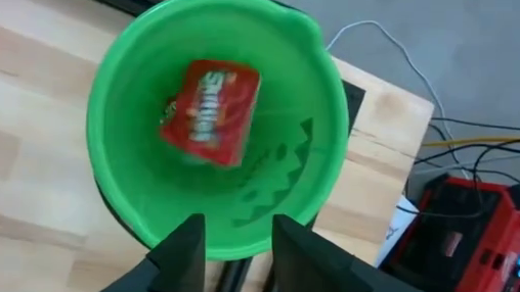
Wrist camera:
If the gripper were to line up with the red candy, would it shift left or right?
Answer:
left
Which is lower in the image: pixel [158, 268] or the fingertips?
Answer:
pixel [158, 268]
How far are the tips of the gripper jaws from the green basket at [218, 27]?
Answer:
about 16.4 cm
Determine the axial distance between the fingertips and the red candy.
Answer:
about 18.0 cm
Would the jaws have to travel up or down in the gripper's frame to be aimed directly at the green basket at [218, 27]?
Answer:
up
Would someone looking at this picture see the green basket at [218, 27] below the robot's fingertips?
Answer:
no
